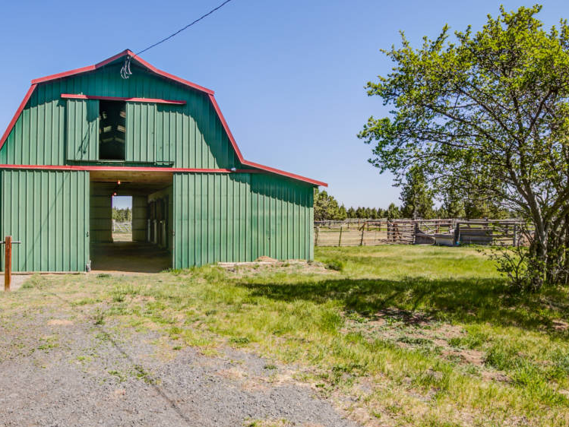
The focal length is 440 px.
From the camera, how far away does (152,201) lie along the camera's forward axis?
2614cm

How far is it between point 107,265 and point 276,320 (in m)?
9.50

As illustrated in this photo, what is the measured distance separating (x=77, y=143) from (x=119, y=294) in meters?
5.67

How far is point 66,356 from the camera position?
524 cm

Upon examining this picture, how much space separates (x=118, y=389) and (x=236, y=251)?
33.3ft

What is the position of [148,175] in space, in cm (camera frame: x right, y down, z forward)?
(-475, -130, 1474)

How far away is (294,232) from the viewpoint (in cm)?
1551

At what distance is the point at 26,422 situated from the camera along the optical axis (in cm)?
354

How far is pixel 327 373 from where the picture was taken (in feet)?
17.2

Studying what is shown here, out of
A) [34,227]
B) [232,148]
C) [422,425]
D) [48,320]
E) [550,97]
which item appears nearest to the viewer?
[422,425]

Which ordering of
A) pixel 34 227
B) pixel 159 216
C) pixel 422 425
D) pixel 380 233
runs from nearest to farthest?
pixel 422 425 < pixel 34 227 < pixel 159 216 < pixel 380 233

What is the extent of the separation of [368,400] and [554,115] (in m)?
7.59

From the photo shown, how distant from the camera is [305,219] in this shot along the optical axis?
15.7 meters

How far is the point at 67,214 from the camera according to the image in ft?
40.8

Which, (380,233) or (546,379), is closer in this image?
(546,379)

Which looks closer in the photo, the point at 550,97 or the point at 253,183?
the point at 550,97

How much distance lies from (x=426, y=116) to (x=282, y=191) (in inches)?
239

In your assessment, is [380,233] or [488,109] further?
[380,233]

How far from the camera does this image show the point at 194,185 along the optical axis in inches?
546

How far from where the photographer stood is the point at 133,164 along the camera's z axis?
1324 centimetres

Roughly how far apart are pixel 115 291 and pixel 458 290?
7.95 m

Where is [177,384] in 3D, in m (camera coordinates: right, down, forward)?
(-1.16, 1.84, 4.62)

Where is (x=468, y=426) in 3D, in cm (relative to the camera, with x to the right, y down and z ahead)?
(156, 186, 413)
